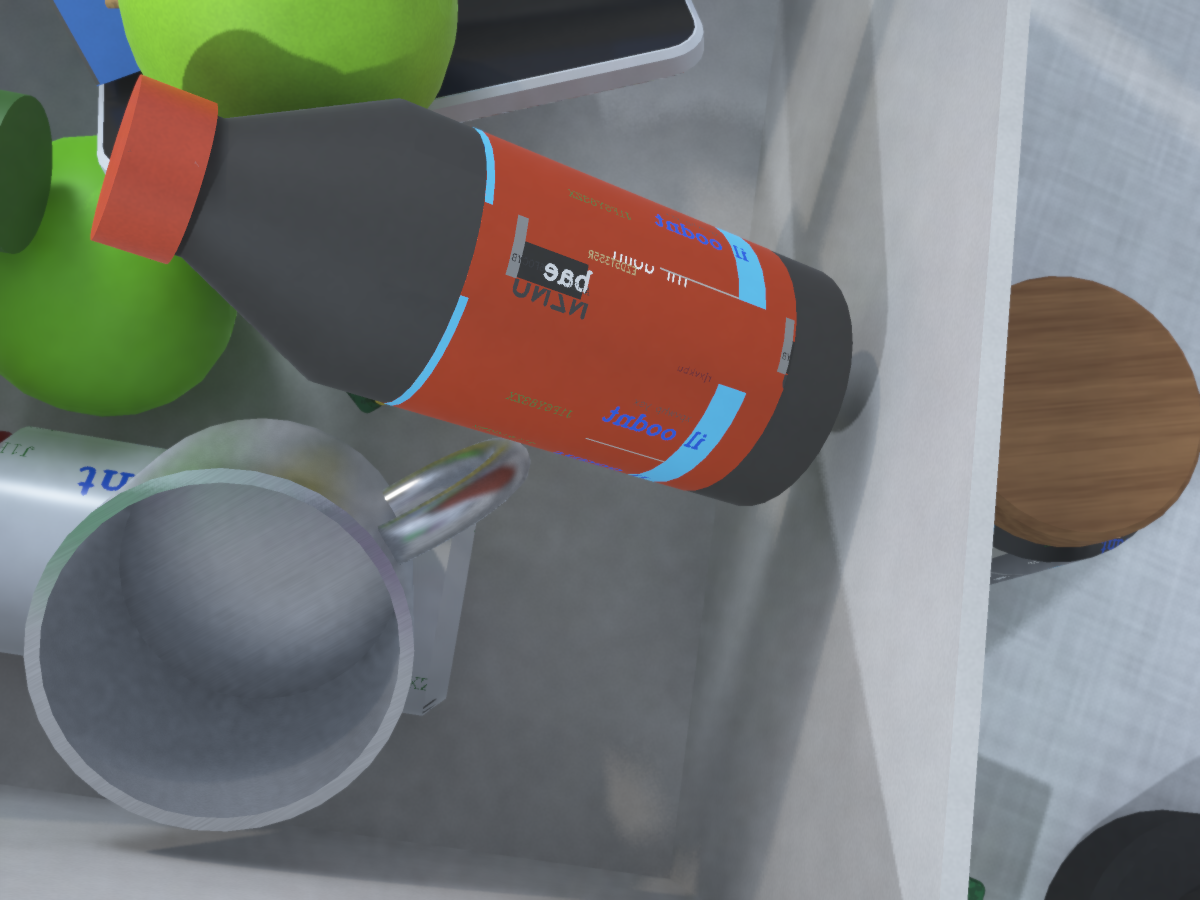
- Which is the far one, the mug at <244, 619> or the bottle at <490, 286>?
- The mug.
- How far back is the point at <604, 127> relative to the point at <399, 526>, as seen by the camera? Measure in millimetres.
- 182mm.
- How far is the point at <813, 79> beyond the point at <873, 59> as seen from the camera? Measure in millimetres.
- 68mm.
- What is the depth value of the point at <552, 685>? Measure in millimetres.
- 407mm.
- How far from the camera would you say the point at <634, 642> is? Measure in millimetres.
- 414mm.
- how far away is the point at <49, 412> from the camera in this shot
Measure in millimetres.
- 406mm.
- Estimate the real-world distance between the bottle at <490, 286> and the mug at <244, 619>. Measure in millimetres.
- 153mm.
